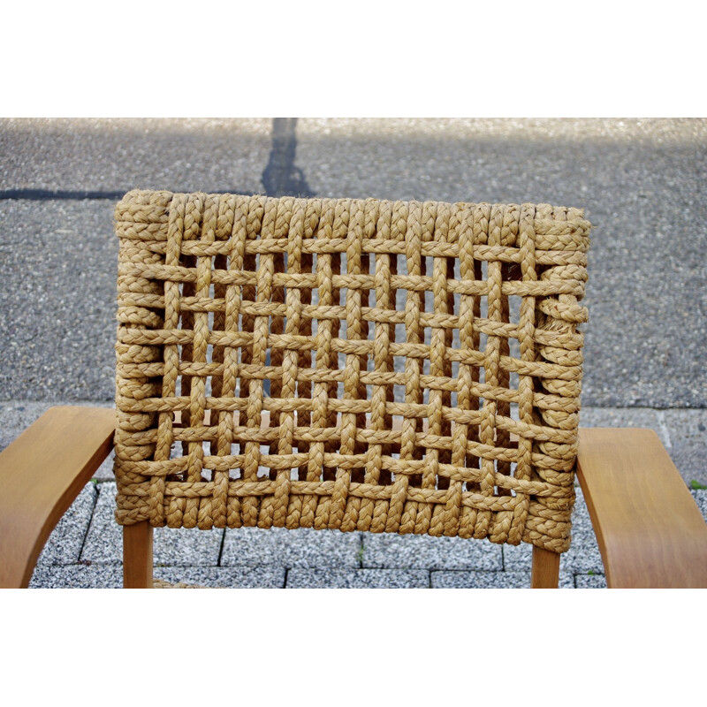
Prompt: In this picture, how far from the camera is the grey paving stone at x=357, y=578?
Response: I'd say 180.1 cm.

